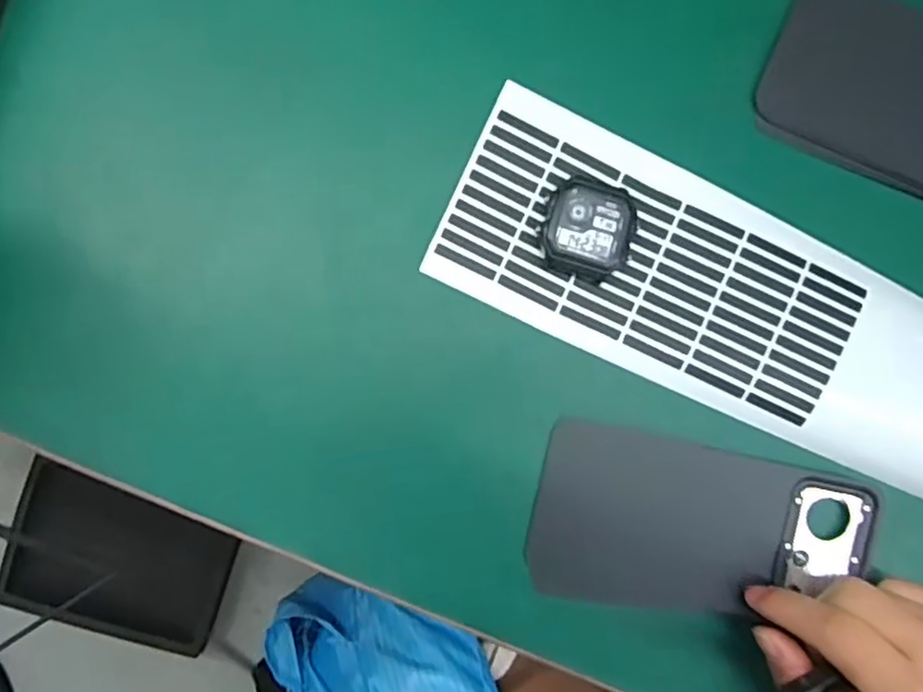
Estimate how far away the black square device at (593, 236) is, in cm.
31.2
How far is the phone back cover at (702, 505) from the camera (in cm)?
32.2
